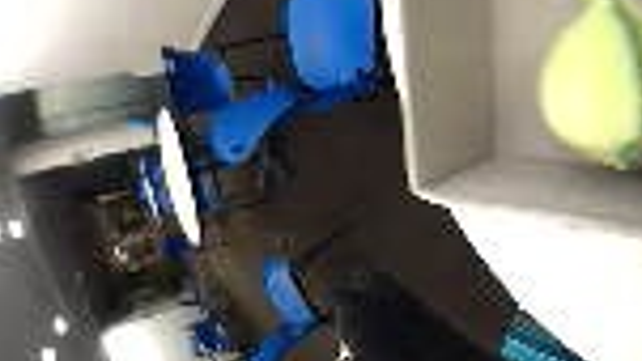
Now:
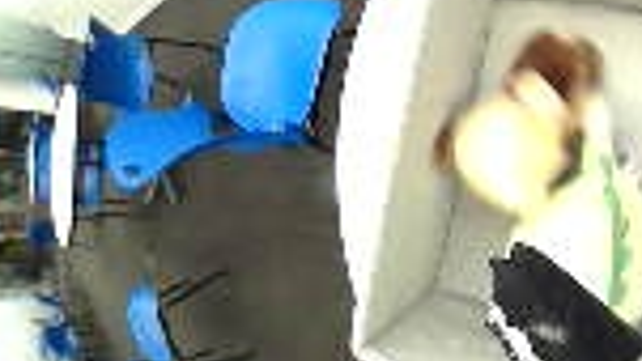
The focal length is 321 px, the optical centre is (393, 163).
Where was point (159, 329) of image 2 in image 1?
[296, 293]
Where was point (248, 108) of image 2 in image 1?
[321, 73]
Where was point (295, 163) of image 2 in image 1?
[385, 112]
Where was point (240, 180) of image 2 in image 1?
[338, 143]
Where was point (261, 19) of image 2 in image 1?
out of view
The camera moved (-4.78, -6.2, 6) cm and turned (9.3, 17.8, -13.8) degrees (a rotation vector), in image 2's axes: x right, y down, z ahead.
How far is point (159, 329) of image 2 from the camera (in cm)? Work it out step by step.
In image 1: (296, 293)
Lens distortion: too large to triangulate
Estimated depth ≈ 120.9 cm
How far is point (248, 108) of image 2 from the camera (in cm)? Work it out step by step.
In image 1: (321, 73)
Lens distortion: too large to triangulate
Estimated depth ≈ 92.1 cm
